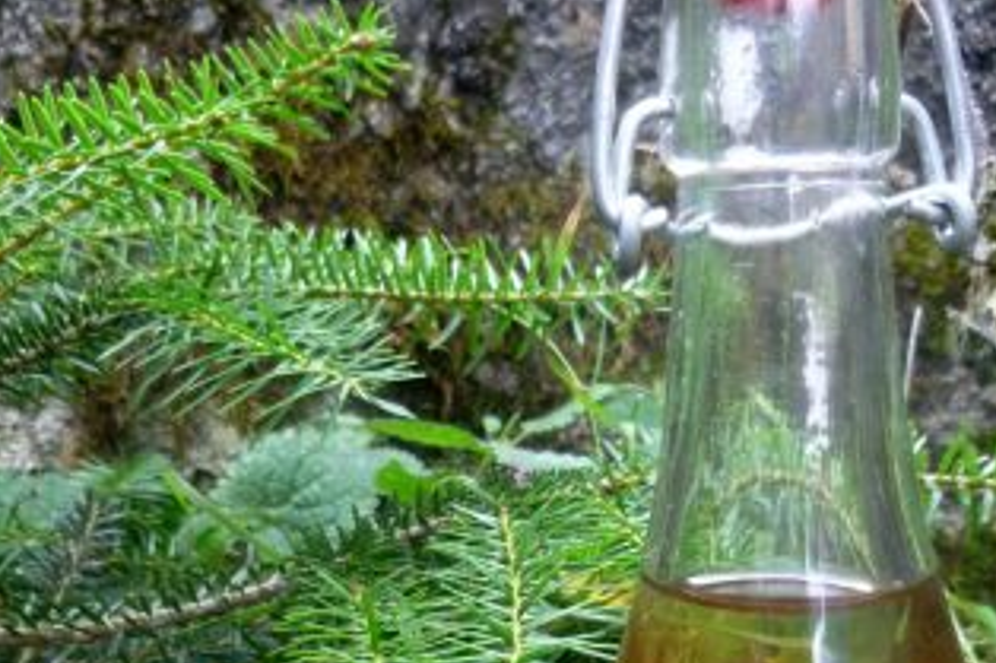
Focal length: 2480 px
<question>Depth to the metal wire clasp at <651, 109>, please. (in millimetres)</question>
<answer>I'd say 386 mm.</answer>
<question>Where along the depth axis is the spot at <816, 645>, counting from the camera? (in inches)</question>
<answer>About 15.2 in.</answer>
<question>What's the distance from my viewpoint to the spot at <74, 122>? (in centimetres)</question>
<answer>It's roughly 35.2 cm from the lens.</answer>
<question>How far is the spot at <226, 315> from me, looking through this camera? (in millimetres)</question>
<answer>It's roughly 406 mm from the lens.</answer>
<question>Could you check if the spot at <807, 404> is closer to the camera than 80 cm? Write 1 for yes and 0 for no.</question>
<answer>1</answer>
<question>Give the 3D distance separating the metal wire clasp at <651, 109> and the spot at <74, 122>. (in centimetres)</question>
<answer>I'd say 9.1 cm.</answer>
